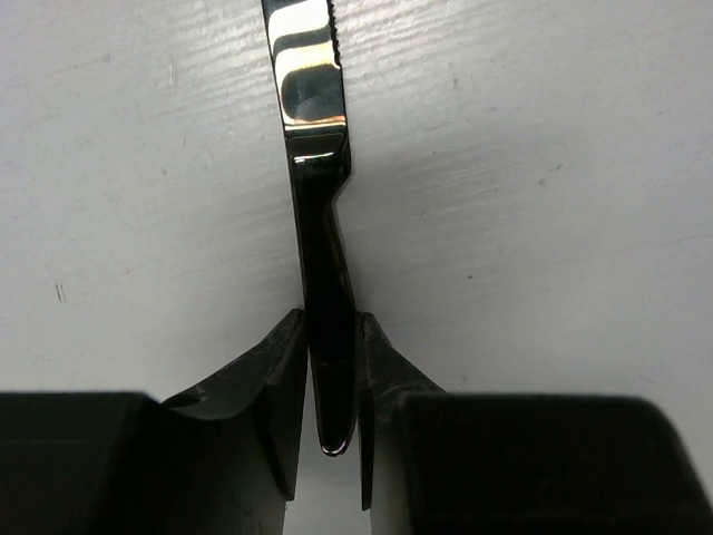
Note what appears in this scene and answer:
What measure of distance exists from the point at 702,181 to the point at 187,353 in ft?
0.564

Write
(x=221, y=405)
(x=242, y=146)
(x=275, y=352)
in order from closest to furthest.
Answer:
1. (x=221, y=405)
2. (x=275, y=352)
3. (x=242, y=146)

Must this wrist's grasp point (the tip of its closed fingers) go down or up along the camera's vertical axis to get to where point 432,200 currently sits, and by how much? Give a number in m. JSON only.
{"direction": "up", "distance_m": 0.038}

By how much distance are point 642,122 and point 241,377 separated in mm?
129

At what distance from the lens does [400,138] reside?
0.414 feet

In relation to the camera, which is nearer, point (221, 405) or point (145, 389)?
point (221, 405)

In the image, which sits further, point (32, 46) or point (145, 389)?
point (145, 389)

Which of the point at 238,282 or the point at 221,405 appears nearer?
the point at 221,405

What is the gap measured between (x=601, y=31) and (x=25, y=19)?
15.5cm

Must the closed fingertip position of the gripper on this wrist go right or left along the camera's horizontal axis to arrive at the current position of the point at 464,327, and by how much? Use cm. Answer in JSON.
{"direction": "right", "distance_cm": 4.4}

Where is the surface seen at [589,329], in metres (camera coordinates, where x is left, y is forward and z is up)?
(-0.081, 0.146, -0.019)

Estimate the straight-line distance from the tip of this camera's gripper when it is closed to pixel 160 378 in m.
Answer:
0.064

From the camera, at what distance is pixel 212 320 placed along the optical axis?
0.146 meters

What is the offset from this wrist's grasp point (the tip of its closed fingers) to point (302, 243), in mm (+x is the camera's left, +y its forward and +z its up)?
(8, -17, 25)

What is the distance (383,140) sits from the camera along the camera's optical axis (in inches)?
4.98

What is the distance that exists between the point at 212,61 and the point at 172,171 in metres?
0.033

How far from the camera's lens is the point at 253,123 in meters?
0.125

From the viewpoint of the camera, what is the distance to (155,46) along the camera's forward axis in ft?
0.388

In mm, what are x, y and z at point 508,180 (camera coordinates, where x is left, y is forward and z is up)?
(-48, 130, 27)

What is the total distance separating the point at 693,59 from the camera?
0.389ft

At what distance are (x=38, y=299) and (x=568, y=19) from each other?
181mm

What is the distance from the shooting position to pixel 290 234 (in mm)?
136

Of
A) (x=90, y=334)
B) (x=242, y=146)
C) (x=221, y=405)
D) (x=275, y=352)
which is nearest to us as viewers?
(x=221, y=405)

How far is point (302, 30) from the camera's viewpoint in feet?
0.376

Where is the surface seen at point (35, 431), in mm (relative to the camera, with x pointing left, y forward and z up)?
(24, 33, -12)

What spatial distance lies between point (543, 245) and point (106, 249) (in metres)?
0.138

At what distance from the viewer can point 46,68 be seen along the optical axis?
0.120 metres
